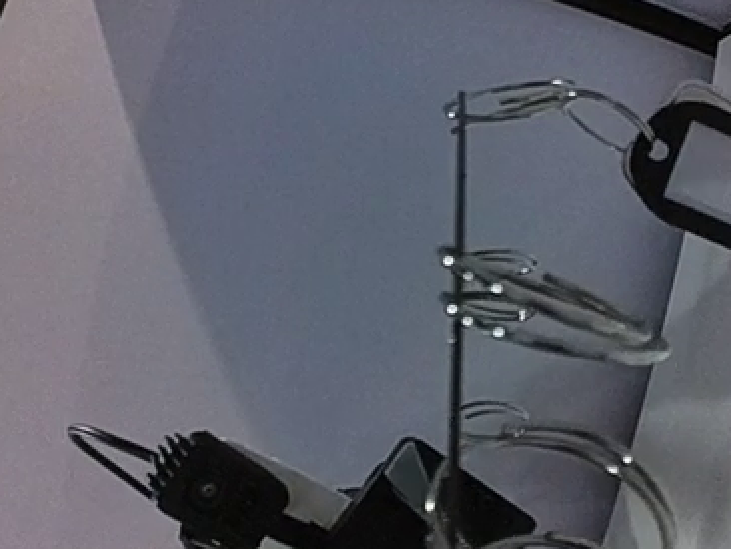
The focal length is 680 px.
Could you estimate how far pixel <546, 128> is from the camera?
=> 802mm or so.
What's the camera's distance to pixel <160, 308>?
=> Pixel <160, 308> sits about 808mm away.
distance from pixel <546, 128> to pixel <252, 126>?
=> Close to 358mm.
